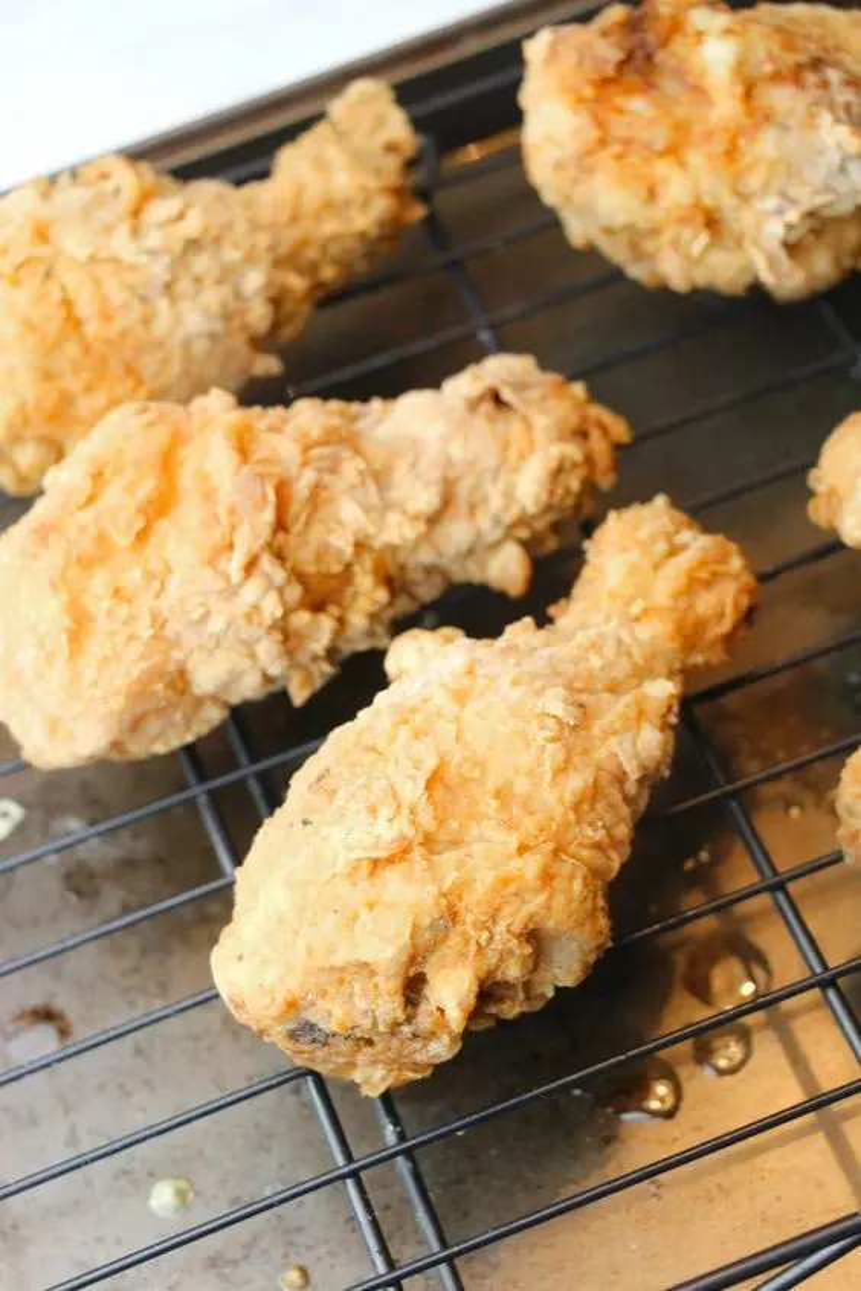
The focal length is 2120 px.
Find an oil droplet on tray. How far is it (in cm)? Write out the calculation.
Position in the image: (725, 971)
Edge pixels: (684, 966), (770, 975)
Span in the image = √((770 − 684)² + (975 − 966)²) = 86 px
Physical span ≈ 1.6 cm
Depth = focal length × physical span ÷ span in the image = 2120 × 1.6 ÷ 86 = 39.4 cm
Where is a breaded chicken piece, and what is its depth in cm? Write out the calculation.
Position in the image: (474, 814)
Edge pixels: (281, 1043), (712, 539)
Span in the image = √((712 − 281)² + (1043 − 539)²) = 663 px
Physical span ≈ 11.4 cm
Depth = focal length × physical span ÷ span in the image = 2120 × 11.4 ÷ 663 = 36.5 cm
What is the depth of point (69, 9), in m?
0.504
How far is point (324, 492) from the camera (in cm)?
40.1
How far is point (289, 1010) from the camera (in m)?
0.354
